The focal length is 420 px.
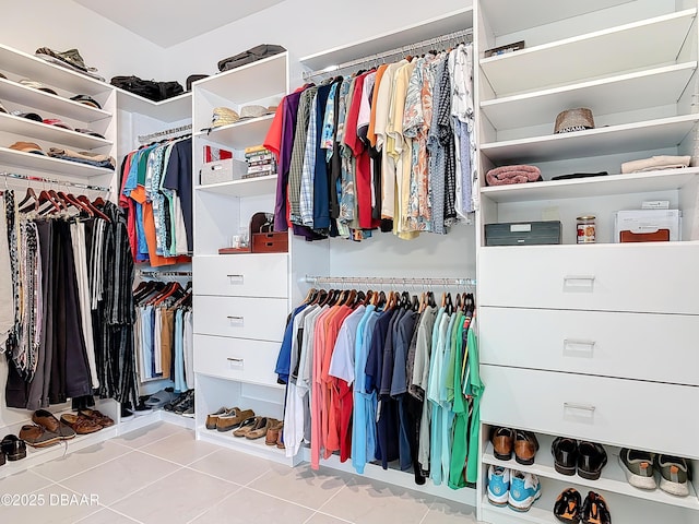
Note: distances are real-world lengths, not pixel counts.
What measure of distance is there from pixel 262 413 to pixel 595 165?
2475 millimetres

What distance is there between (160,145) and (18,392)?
1683 millimetres

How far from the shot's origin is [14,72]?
2.54 meters

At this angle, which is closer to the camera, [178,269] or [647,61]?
[647,61]

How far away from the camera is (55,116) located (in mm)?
2789

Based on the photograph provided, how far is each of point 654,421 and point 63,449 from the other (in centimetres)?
296

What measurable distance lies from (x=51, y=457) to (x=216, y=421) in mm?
905

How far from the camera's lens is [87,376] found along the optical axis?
2.44 m

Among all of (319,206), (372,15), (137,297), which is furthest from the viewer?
(137,297)

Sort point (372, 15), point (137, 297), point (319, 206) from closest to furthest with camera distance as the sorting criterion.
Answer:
point (319, 206) < point (372, 15) < point (137, 297)

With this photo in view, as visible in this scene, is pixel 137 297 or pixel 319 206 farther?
pixel 137 297

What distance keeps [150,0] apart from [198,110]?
0.86 m

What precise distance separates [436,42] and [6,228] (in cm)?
238

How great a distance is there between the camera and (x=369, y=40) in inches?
83.5

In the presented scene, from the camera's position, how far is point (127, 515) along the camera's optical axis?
1.85 m

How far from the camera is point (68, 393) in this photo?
2391 mm

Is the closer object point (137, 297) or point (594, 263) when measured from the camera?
point (594, 263)

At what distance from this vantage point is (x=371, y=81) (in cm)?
202

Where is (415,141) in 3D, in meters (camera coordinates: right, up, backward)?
(0.30, 0.54, -1.88)

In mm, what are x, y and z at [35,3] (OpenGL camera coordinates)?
(-1996, 1642, -2670)

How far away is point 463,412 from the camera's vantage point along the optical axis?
1.77 metres

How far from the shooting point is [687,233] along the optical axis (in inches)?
64.9

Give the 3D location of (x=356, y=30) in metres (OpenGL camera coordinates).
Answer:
(0.04, 1.42, -2.57)
